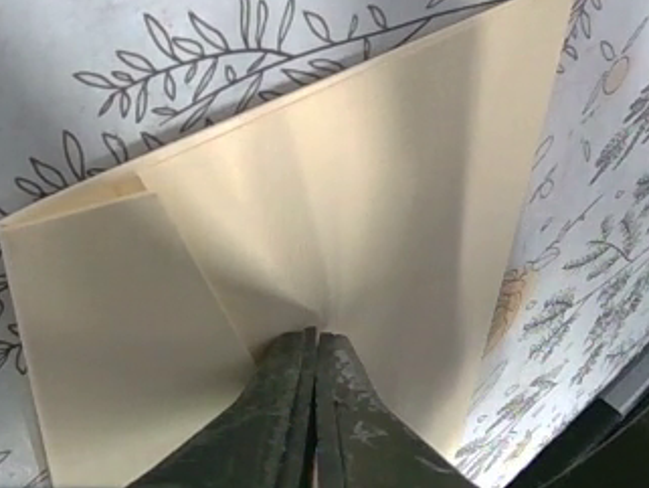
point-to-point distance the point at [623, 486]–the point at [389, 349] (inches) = 2.0
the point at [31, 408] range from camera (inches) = 4.5
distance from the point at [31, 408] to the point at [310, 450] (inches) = 1.6
